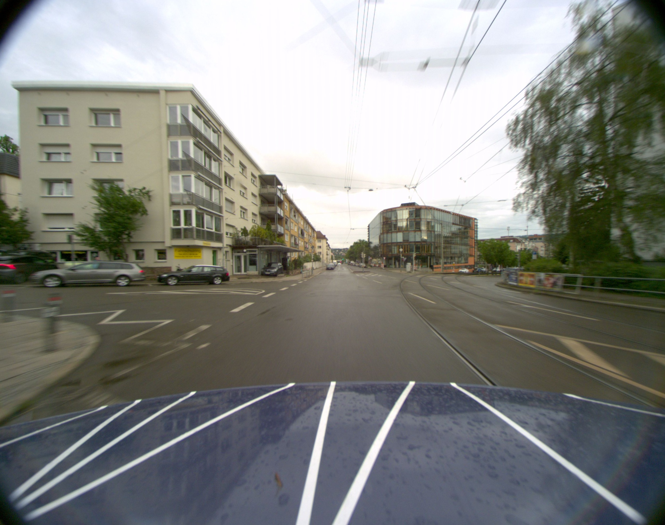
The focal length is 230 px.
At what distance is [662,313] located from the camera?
738 cm

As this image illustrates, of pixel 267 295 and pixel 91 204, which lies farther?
pixel 91 204

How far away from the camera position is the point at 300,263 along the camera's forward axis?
3670 cm

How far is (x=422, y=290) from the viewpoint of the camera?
1250 cm

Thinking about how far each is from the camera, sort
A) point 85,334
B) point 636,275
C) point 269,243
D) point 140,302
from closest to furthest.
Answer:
1. point 85,334
2. point 140,302
3. point 636,275
4. point 269,243

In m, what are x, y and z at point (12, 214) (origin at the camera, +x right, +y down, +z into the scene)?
(-23.16, -3.62, 16.84)

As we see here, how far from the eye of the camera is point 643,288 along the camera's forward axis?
10179mm

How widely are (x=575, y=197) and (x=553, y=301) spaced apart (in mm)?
9000

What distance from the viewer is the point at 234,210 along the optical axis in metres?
26.8

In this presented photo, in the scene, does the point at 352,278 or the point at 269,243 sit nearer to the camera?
the point at 352,278

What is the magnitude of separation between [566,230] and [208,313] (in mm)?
21557

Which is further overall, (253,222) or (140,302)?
(253,222)

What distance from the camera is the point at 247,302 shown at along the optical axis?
9.58 meters

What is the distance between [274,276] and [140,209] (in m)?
12.6

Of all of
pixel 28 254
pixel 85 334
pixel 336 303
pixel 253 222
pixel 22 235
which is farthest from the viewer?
pixel 253 222

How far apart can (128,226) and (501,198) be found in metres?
25.5

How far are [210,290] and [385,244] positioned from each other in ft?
197

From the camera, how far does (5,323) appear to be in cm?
580

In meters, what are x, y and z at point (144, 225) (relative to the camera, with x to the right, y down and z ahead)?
(-15.31, -3.20, 18.83)

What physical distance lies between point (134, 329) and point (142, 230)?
17167 mm

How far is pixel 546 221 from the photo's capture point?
15.0 metres

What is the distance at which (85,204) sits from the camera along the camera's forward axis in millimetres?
18594

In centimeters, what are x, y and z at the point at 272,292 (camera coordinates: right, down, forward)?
(-345, 151, 1308)
